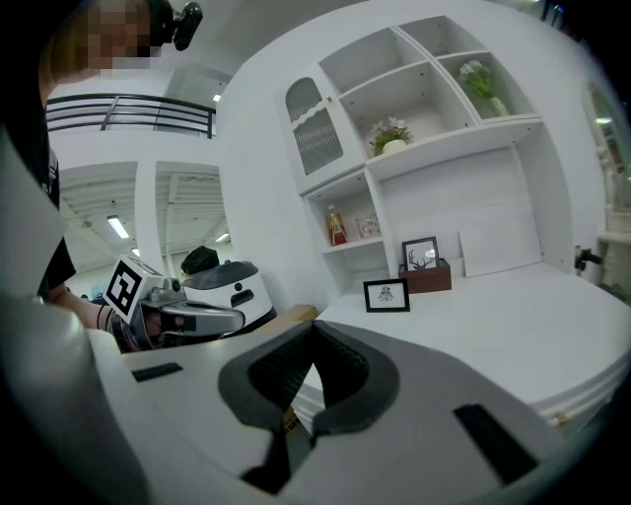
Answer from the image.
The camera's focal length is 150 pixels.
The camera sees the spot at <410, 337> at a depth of 0.317 m.
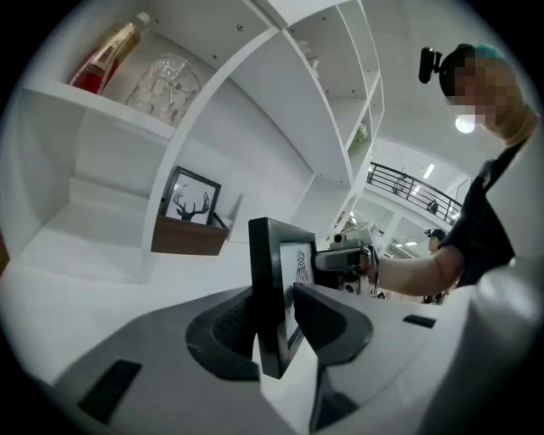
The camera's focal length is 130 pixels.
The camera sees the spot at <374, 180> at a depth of 3.468 m.
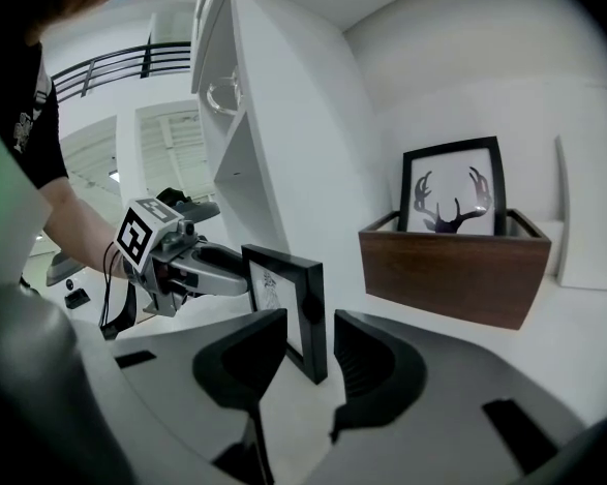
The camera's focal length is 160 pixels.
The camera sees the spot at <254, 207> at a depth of 0.378 m.
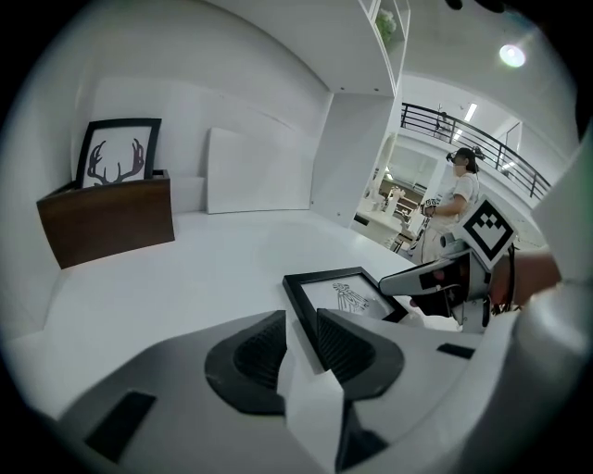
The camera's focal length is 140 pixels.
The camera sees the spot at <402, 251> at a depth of 1.952 m.
